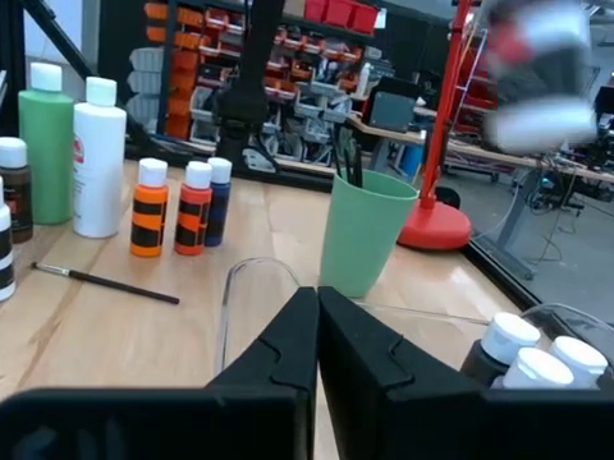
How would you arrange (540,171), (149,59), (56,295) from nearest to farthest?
(56,295) < (149,59) < (540,171)

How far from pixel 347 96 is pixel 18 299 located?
6.824ft

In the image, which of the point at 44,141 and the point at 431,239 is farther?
the point at 431,239

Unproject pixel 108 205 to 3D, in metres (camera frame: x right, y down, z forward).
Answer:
(-0.208, -0.026, 0.418)

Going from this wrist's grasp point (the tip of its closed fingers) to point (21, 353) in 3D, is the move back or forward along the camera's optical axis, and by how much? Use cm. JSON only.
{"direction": "forward", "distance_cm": 16.3}

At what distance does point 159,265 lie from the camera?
1.369 ft

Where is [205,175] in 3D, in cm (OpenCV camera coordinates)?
(-10.5, -5.5, 41.8)

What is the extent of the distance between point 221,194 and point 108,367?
224mm

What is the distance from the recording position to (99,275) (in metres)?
0.376

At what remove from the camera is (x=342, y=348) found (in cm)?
7.9

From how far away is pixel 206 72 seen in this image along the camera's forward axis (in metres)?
2.290

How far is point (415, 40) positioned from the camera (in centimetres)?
383.8

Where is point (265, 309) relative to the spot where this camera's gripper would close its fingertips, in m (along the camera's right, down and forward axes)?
(-0.042, 0.057, 0.282)

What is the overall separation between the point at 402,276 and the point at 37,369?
399 millimetres

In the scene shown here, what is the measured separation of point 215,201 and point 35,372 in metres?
0.242

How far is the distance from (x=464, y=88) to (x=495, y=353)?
3864 mm

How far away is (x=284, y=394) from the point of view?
0.115 ft

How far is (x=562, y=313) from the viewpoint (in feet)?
1.632

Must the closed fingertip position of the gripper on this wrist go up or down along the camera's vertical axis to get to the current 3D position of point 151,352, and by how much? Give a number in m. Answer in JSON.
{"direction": "down", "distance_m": 0.074}

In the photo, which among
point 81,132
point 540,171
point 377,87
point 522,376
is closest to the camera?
point 522,376

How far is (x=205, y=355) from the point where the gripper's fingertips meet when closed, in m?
0.237

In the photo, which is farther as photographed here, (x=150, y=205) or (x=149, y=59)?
(x=149, y=59)

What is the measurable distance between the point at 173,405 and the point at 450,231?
0.616 metres

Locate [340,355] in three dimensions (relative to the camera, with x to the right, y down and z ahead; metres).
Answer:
(0.006, 0.024, 0.080)

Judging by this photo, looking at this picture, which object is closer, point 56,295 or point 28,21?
point 56,295

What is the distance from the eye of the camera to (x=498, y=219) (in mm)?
3528

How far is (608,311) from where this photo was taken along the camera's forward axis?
8.568 ft
